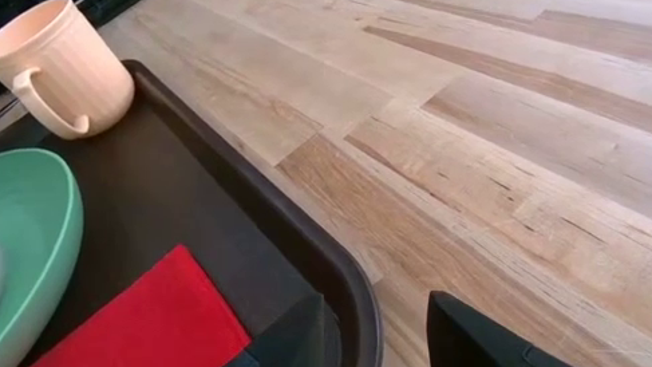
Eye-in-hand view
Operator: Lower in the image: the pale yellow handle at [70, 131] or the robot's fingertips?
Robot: the robot's fingertips
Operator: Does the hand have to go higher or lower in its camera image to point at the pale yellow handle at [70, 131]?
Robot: up
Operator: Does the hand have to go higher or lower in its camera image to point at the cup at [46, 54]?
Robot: up
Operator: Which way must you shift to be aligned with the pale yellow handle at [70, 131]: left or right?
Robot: left
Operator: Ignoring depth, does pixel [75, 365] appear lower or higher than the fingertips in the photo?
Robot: lower
